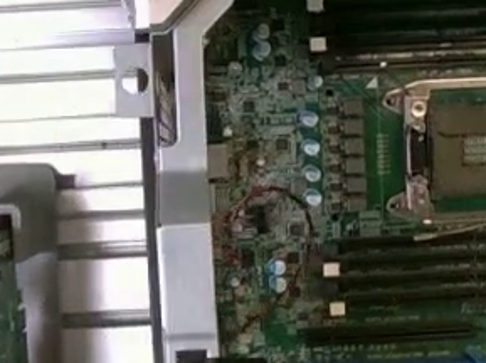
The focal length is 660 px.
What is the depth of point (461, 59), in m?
0.350
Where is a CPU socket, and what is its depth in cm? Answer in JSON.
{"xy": [481, 136], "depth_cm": 35.1}
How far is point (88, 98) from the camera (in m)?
0.374
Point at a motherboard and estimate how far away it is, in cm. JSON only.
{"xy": [466, 170], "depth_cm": 35.2}
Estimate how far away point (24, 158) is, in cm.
37.6
